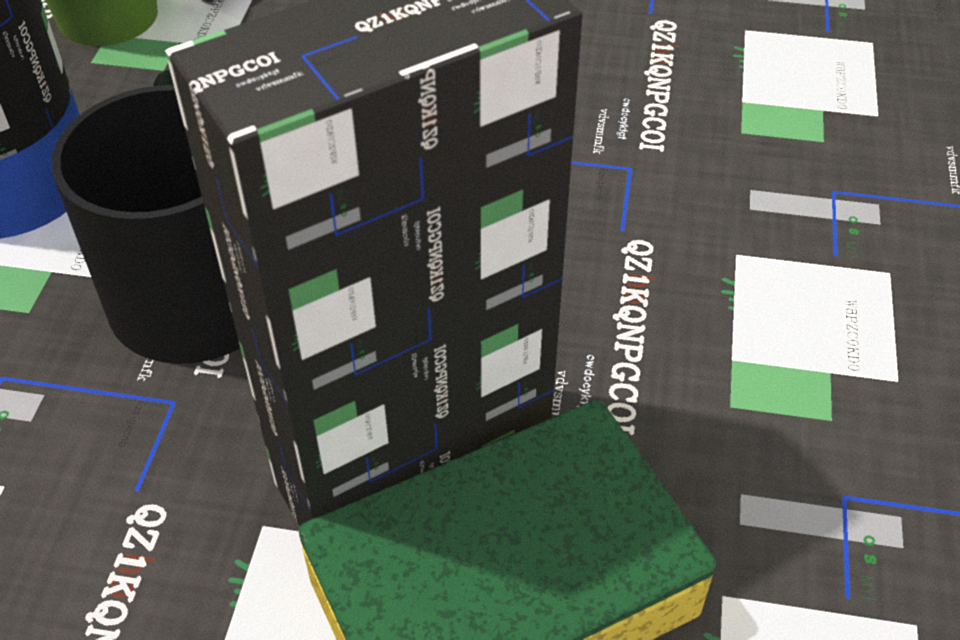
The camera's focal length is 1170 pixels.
Which is more close to camera, the box seen at x=387, y=225 or the point at x=480, y=359?
The box seen at x=387, y=225 is closer.
What's the distance to the mug seen at x=145, y=251 from the camera position?
Around 39.5 centimeters.
Check which of the sponge seen at x=515, y=545 and the point at x=693, y=336 is farther from the camera.
Farther: the point at x=693, y=336
Between the point at x=472, y=374 and the point at x=114, y=285, which is further from where the shot was taken?
Farther: the point at x=114, y=285
Would you say the point at x=256, y=206 lies more than 49 centimeters from where the camera is?
No.
the depth at the point at x=262, y=393?
The camera is 34.8 centimeters from the point at x=262, y=393.
